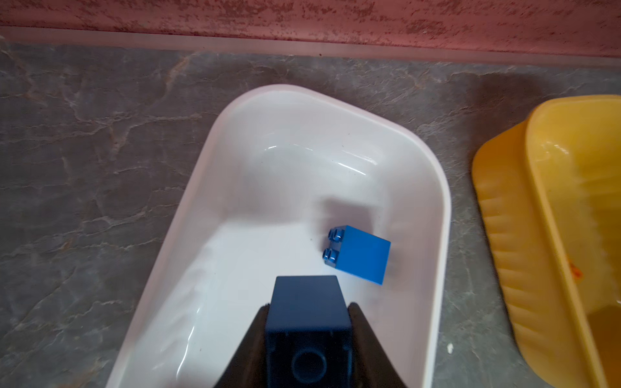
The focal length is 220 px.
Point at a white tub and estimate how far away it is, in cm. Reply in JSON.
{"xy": [305, 166], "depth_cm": 20.1}
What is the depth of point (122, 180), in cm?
17.9
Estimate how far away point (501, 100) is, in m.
0.262
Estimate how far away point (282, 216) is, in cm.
19.1
